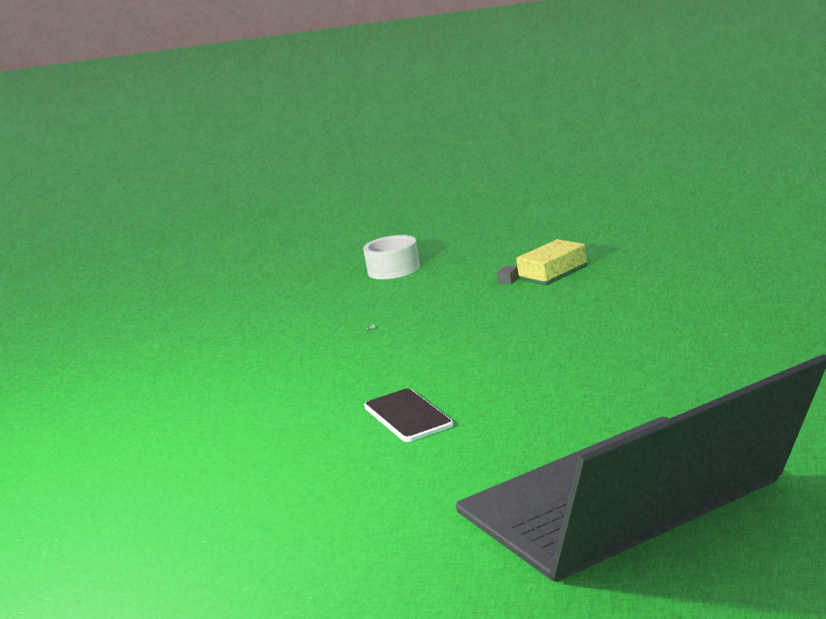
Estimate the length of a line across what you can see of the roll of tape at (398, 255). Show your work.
Real size ≈ 9.1 cm
Endpoints: (366, 261), (418, 252)
Apparent size = √((418 − 366)² + (261 − 252)²) = 53 px
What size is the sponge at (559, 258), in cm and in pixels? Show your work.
Real size ≈ 11.7 cm
Endpoints: (519, 277), (584, 247)
Apparent size = √((584 − 519)² + (277 − 247)²) = 72 px
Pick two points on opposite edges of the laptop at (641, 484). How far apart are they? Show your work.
Real size ≈ 34.3 cm
Endpoints: (501, 543), (804, 417)
Apparent size = √((804 − 501)² + (543 − 417)²) = 328 px
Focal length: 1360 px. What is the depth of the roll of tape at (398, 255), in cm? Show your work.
Depth = focal length × real size ÷ apparent size = 1360 × 9.1 ÷ 53 = 233.5 cm
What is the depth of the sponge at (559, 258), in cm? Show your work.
Depth = focal length × real size ÷ apparent size = 1360 × 11.7 ÷ 72 = 221.0 cm
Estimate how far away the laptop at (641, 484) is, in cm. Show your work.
Depth = focal length × real size ÷ apparent size = 1360 × 34.3 ÷ 328 = 142.2 cm
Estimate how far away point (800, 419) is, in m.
1.415
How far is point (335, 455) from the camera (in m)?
1.731
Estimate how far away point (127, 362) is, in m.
2.175
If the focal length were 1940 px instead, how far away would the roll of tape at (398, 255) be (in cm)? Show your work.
Depth = focal length × real size ÷ apparent size = 1940 × 9.1 ÷ 53 = 333.1 cm
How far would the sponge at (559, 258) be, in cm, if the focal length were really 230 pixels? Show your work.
Depth = focal length × real size ÷ apparent size = 230 × 11.7 ÷ 72 = 37.4 cm
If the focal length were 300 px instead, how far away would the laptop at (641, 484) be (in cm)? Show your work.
Depth = focal length × real size ÷ apparent size = 300 × 34.3 ÷ 328 = 31.4 cm
